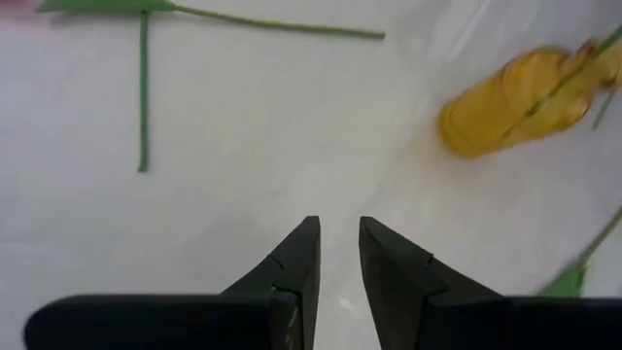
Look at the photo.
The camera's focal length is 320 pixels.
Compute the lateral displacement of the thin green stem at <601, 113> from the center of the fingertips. Right by 315 mm
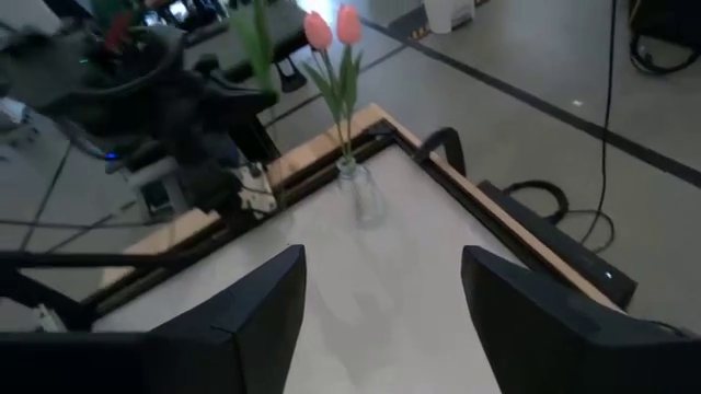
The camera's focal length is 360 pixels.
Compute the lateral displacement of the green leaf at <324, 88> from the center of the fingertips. Left by 50 mm
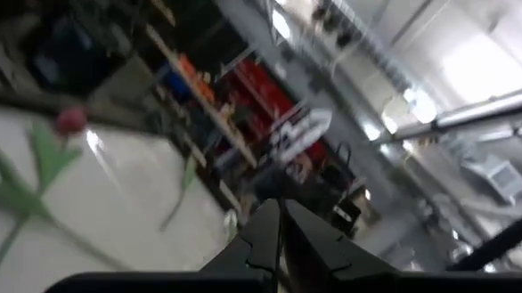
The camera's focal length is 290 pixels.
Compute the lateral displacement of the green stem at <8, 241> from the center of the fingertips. Left by 224 mm
